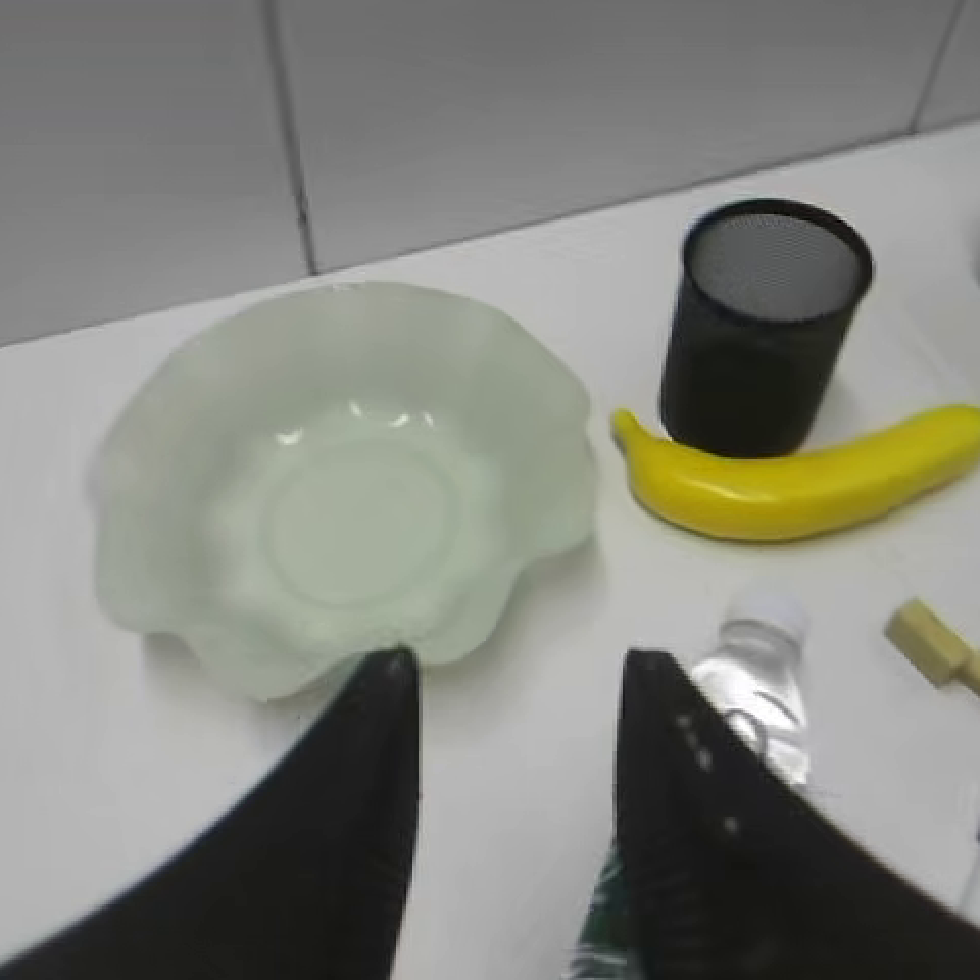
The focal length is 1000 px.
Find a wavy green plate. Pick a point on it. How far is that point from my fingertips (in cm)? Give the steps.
Where the fingertips would meet: at (519, 750), depth ~ 12.0 cm
Wavy green plate: at (337, 484), depth ~ 47.9 cm
Forward = object depth - fingertip depth = 47.9 - 12.0 = 35.9 cm
Right of the fingertips ~ -7.9 cm
Down from the fingertips ~ -2.1 cm
Total distance = sqrt(forward**2 + right**2 + down**2) = sqrt(35.9**2 + (-7.9)**2 + (-2.1)**2) = 36.8 cm
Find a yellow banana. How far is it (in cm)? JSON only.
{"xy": [803, 476], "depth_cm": 43.9}
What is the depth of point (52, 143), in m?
0.475
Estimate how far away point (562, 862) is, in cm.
37.1
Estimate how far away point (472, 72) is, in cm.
51.5
